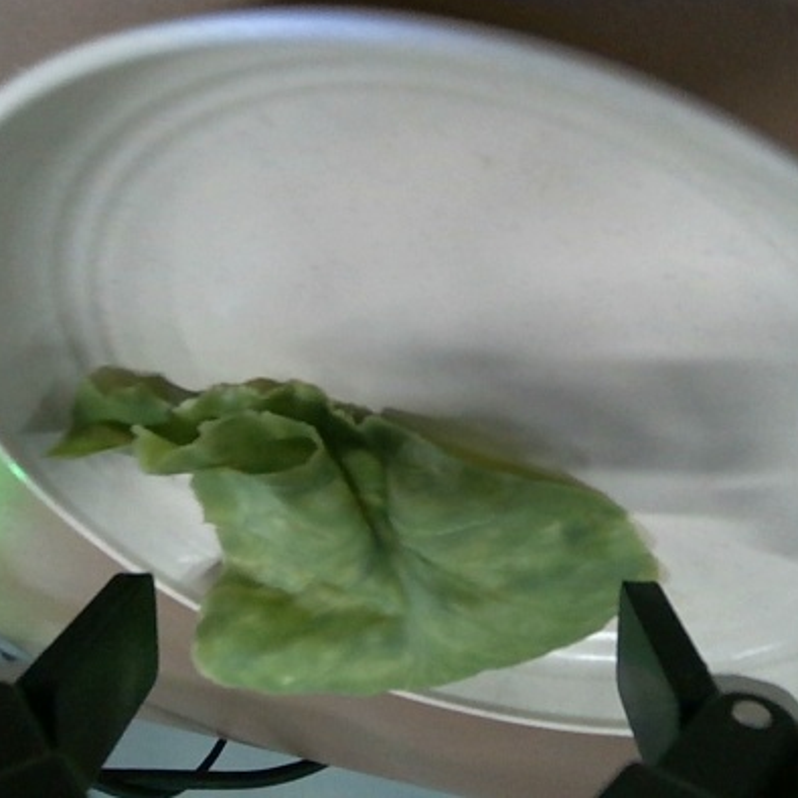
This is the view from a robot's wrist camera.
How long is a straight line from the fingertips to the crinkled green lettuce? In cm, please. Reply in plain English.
Approximately 1.9 cm.
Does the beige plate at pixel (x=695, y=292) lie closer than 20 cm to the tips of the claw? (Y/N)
Y
